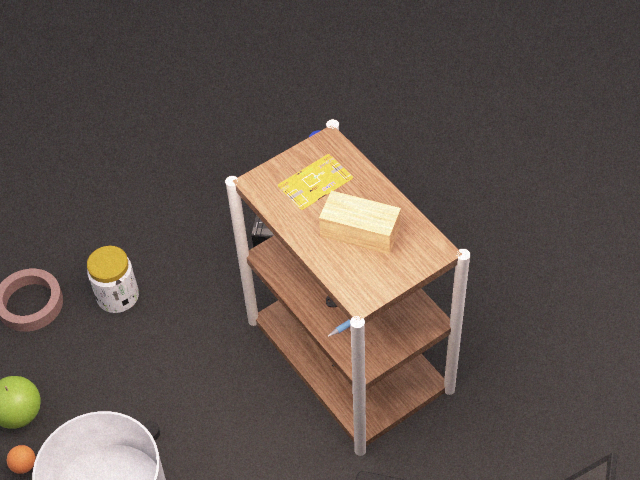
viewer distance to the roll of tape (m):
1.78
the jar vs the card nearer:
card
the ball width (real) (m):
0.04
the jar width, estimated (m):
0.06
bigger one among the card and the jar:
jar
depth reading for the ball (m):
1.63
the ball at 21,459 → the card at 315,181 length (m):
0.58
